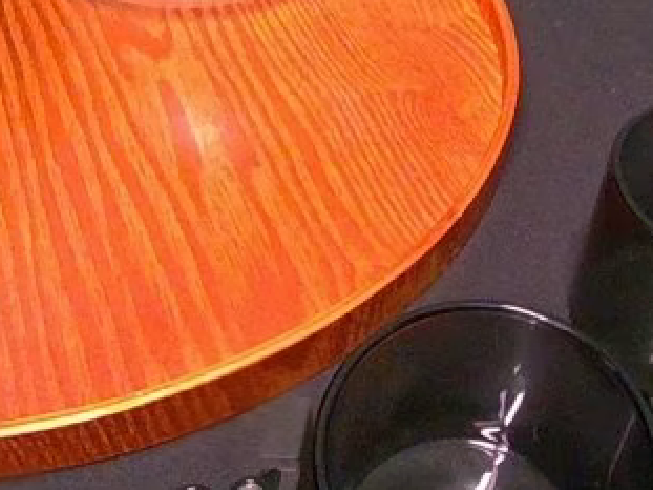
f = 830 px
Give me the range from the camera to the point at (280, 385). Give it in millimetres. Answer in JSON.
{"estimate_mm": 226}
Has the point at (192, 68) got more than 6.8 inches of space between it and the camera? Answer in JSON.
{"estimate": true}
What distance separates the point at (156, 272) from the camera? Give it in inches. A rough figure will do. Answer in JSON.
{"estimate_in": 10}
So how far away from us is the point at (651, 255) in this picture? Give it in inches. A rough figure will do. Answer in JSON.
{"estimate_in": 8}
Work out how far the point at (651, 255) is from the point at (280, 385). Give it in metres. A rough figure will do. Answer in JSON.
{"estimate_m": 0.10}
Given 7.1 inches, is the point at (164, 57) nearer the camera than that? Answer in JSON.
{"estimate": false}
